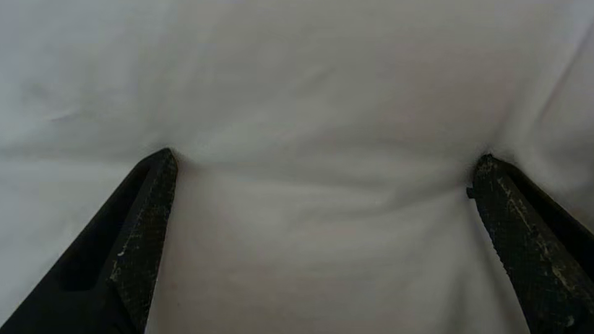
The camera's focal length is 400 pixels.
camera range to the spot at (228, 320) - 16.7cm
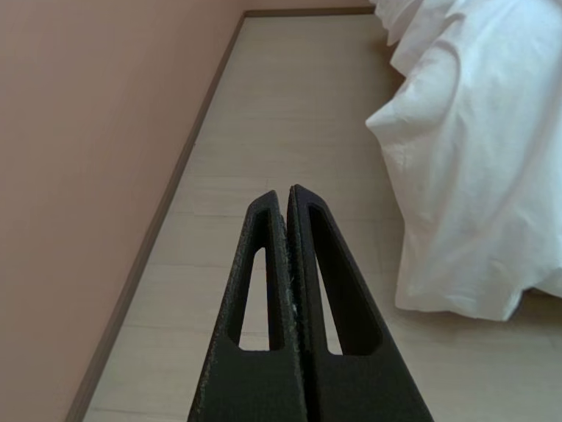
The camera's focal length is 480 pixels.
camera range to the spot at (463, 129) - 76.2cm
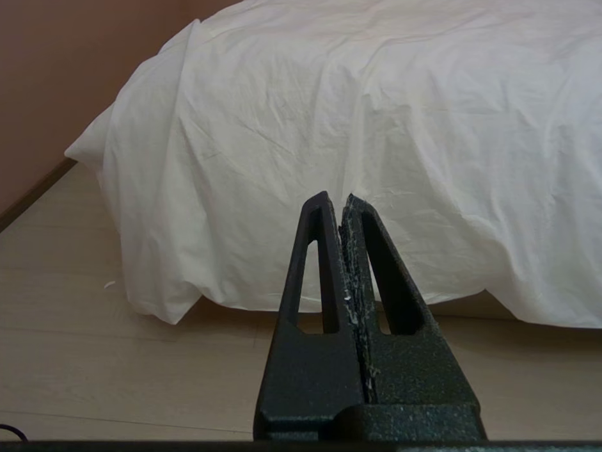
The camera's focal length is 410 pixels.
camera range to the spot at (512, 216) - 63.3cm
